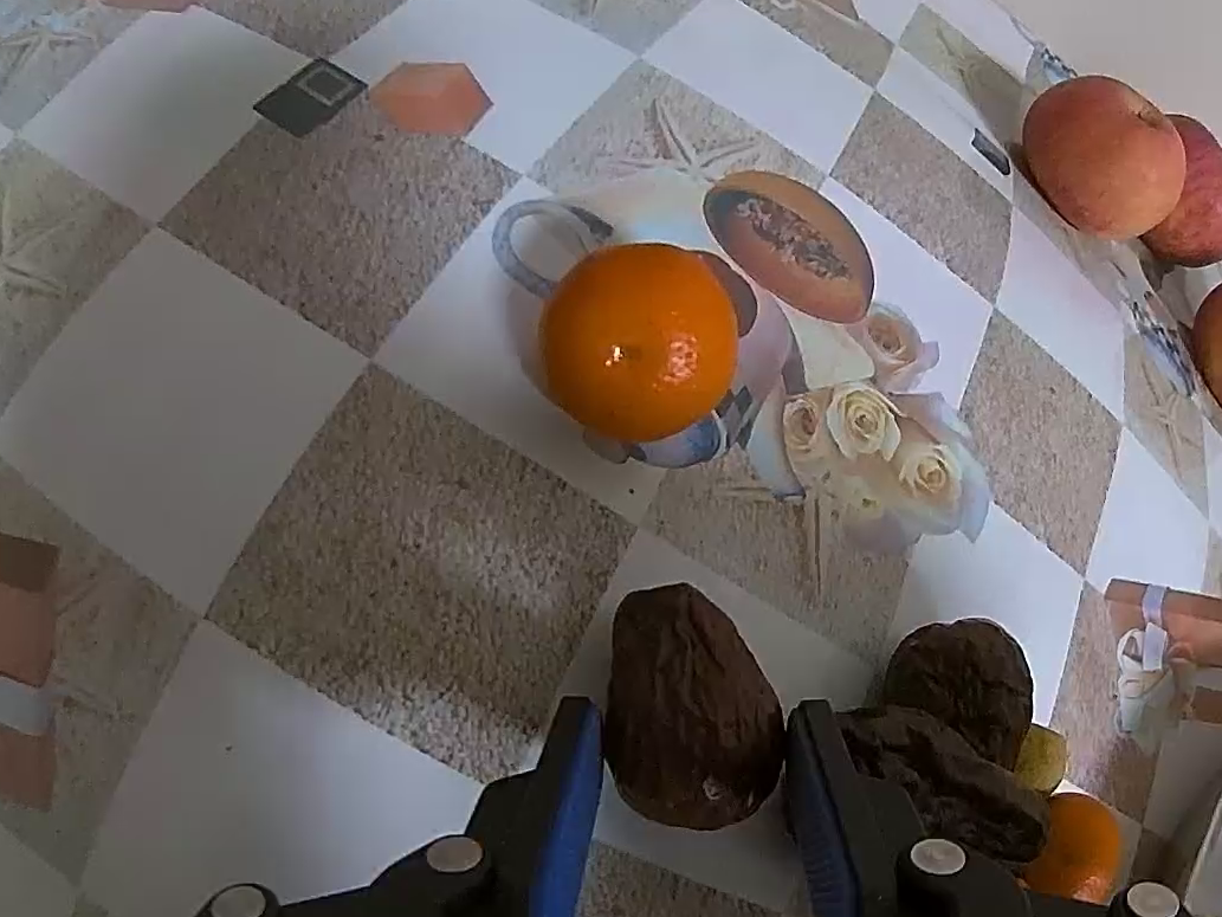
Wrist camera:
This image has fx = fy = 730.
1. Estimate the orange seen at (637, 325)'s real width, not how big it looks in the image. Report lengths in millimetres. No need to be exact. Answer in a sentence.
I'd put it at 37 mm.
